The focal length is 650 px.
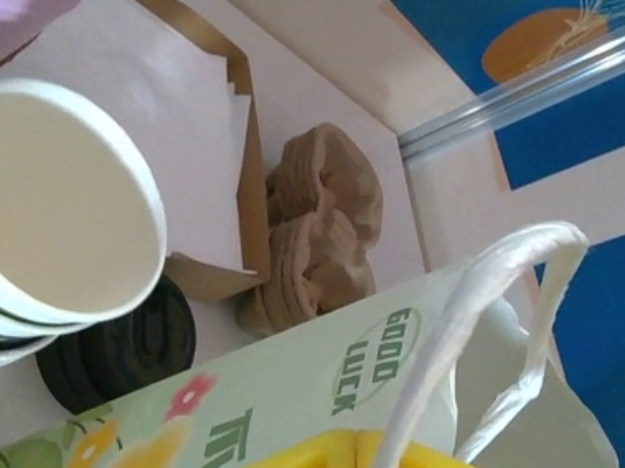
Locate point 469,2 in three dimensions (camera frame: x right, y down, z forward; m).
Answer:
(0.181, -0.267, 0.733)

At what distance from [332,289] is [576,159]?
462 millimetres

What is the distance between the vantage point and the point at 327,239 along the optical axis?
1.720 ft

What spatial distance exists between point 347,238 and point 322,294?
51mm

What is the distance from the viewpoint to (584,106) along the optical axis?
2.777 feet

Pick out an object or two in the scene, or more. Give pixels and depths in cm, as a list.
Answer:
- flat brown paper sack (172,76): 49.7 cm

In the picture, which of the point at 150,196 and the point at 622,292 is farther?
the point at 622,292

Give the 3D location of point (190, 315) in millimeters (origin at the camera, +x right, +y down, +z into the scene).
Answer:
(-75, 50, 405)

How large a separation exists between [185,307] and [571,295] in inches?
22.00

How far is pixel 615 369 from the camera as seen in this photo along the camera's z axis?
73.8 cm

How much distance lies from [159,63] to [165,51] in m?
0.02

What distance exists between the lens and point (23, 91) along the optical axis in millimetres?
225

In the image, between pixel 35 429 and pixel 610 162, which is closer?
pixel 35 429

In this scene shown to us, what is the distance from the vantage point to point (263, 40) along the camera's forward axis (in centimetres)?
71.0

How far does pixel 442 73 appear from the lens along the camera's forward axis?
2.785 feet

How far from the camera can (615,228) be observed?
78.1cm

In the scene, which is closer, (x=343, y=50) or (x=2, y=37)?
(x=2, y=37)

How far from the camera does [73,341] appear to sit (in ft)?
1.15
